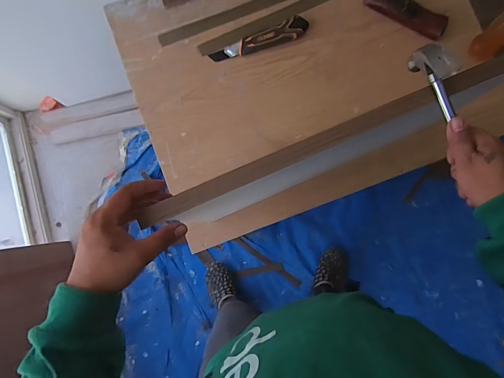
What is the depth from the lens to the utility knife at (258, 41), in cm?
75.3
